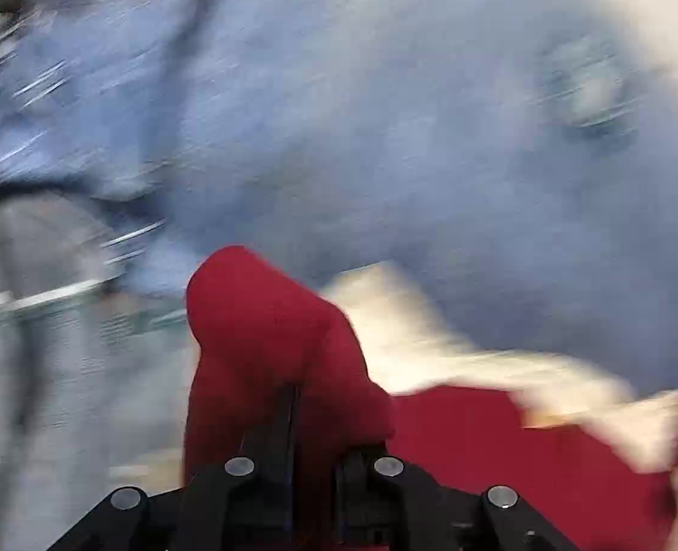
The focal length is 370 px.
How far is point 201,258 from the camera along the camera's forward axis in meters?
0.285

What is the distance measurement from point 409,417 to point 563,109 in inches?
12.08

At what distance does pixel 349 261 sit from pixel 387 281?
0.034 metres

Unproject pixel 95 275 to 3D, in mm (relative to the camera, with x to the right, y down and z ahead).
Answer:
(-157, -2, 203)

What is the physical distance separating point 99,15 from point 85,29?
0.015 m

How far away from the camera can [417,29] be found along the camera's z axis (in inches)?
9.60

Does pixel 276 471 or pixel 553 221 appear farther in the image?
pixel 553 221

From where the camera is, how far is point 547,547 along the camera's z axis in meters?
0.048

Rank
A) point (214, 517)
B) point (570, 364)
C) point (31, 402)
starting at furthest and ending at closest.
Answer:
point (570, 364) > point (31, 402) > point (214, 517)

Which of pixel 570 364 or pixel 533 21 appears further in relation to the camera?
pixel 570 364

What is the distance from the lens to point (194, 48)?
0.710 feet

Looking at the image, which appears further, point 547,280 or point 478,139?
point 547,280

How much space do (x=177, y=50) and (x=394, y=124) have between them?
0.552ft

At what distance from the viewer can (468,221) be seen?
29.7 centimetres

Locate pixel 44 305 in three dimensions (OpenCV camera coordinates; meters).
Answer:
(-0.171, 0.015, 0.165)

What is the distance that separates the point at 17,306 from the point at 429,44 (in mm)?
334

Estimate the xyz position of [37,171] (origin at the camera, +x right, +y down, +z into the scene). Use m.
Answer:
(-0.180, -0.067, 0.163)

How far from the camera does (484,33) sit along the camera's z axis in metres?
0.249

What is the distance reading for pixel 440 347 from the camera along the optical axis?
0.299 meters

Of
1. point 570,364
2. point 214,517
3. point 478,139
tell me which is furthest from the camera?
point 570,364

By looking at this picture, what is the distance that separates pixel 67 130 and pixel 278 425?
22.6 centimetres

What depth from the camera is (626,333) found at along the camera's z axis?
1.236 ft

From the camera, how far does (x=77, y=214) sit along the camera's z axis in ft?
0.630
